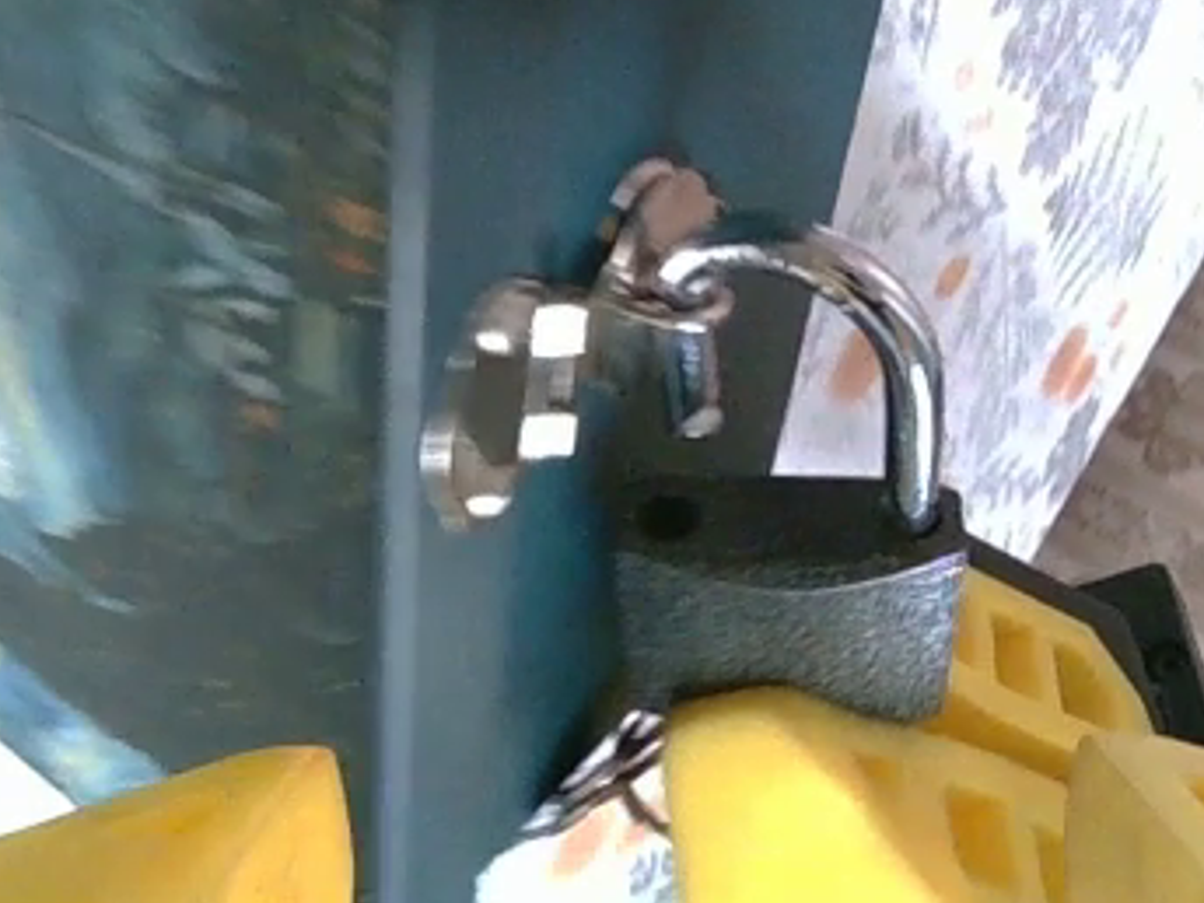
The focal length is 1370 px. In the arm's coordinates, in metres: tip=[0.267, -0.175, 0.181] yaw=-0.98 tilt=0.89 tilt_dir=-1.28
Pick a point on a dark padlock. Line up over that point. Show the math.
Dark padlock: at (817, 582)
Going straight down, the gripper lands at: (412, 576)
Offset right in the picture ≈ 0.025 m
Offset up in the picture ≈ -0.009 m
Picture right, in the arm's axes = (cos(yaw), sin(yaw)) = (cos(-0.98), sin(-0.98)) = (0.557, -0.830)
Picture up, in the arm's axes = (-sin(yaw), cos(yaw)) = (0.830, 0.557)
Move = offset right × picture right + offset up × picture up = 0.025 × (0.557, -0.830) + (-0.009) × (0.830, 0.557) = (0.006, -0.026) m
New position = tip + move = (0.267, -0.175) + (0.006, -0.026) = (0.273, -0.201) m
Distance to move = √(0.006² + (-0.026)²) = 0.027 m
Lined up before the move (within 0.02 m)? 0.027 ≥ 0.02, so no
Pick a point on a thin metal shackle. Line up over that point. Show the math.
Thin metal shackle: at (736, 232)
Going straight down, the gripper lands at: (412, 576)
Offset right in the picture ≈ 0.038 m
Offset up in the picture ≈ 0.013 m
Picture right, in the arm's axes = (cos(yaw), sin(yaw)) = (cos(-0.98), sin(-0.98)) = (0.557, -0.830)
Picture up, in the arm's axes = (-sin(yaw), cos(yaw)) = (0.830, 0.557)
Move = offset right × picture right + offset up × picture up = 0.038 × (0.557, -0.830) + 0.013 × (0.830, 0.557) = (0.032, -0.024) m
New position = tip + move = (0.267, -0.175) + (0.032, -0.024) = (0.299, -0.199) m
Distance to move = √(0.032² + (-0.024)²) = 0.040 m
Lined up before the move (within 0.02 m)? 0.040 ≥ 0.02, so no
